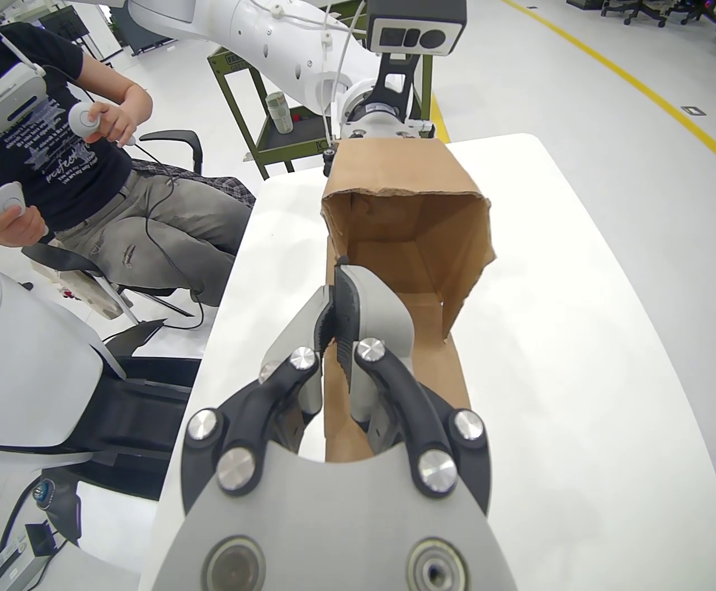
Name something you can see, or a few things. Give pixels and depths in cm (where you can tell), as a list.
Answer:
- side wall [337, 230]
- green cart [267, 128]: 109.7 cm

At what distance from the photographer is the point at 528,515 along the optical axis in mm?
228

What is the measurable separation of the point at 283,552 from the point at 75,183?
0.880m

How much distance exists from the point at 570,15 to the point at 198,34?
4085 millimetres

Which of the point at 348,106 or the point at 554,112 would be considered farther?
the point at 554,112

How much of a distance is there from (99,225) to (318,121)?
841mm

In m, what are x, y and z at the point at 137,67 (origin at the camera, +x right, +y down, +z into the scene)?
(-3.235, -3.396, 3.903)

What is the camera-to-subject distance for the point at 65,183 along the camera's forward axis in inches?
22.99

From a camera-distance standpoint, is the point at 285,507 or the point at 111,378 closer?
the point at 285,507

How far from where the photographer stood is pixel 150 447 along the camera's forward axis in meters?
0.631

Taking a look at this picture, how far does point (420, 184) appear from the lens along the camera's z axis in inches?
5.27

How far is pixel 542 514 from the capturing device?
0.226 meters

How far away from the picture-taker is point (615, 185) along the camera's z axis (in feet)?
3.815

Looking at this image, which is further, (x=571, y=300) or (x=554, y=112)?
(x=554, y=112)

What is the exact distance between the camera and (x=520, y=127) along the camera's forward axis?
4.978 feet

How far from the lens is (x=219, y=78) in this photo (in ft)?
2.549

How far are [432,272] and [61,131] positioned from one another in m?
0.850

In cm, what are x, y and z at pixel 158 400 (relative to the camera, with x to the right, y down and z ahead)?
(-48.8, 30.7, 68.7)
